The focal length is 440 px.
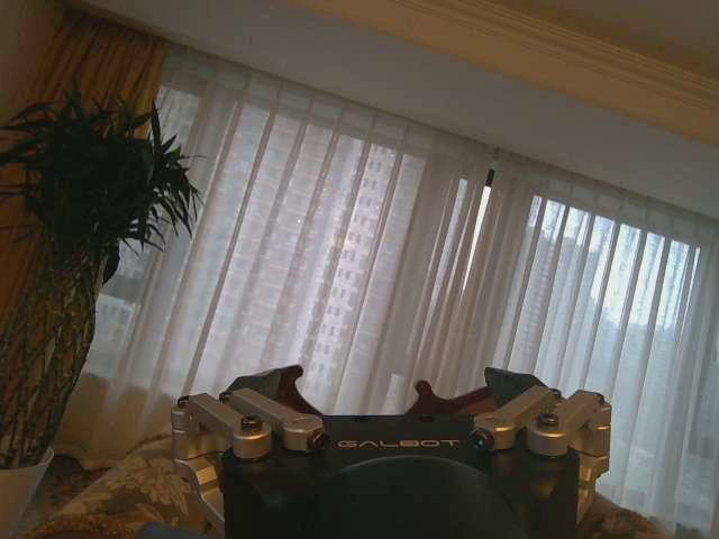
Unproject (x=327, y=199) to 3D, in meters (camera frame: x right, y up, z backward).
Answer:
(-0.191, 0.434, -2.560)

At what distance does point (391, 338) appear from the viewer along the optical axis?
2543 millimetres

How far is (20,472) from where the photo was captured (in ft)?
5.082

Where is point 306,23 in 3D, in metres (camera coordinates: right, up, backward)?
(-0.222, 1.028, -1.798)

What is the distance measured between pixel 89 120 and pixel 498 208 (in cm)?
214.5

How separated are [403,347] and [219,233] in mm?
1230

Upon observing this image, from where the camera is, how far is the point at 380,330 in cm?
253.9

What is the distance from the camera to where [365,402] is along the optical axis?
8.191 ft

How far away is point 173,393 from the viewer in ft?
7.526

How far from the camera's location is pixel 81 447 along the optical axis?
234.1 cm

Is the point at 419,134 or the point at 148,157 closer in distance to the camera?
the point at 148,157

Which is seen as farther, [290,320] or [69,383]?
[290,320]

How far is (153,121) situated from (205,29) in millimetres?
635

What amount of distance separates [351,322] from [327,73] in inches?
51.98

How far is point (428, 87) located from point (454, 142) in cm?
70.3

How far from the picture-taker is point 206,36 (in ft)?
7.116

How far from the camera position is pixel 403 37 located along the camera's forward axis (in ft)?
5.614

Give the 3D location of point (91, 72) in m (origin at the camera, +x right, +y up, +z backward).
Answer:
(-1.409, 1.059, -2.301)

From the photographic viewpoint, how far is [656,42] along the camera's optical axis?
166.9cm

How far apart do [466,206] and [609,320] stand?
1.139 m
